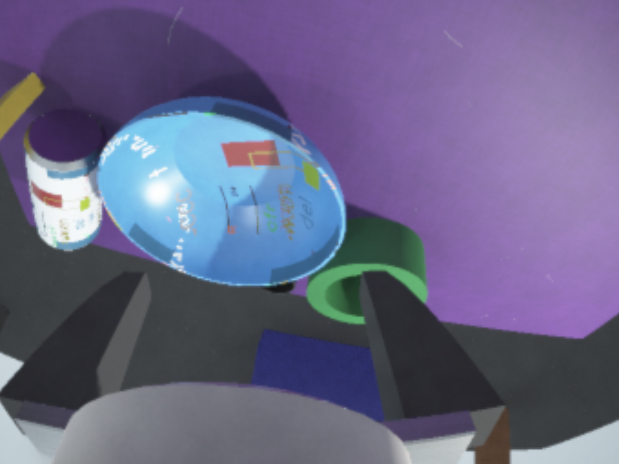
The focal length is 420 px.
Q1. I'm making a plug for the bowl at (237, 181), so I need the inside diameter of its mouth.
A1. 17.3 cm

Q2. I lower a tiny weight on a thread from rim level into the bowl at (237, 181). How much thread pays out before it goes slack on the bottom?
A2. 5.5 cm

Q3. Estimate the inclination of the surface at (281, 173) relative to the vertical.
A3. 90 degrees

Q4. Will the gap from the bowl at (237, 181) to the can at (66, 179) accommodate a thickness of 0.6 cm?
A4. yep

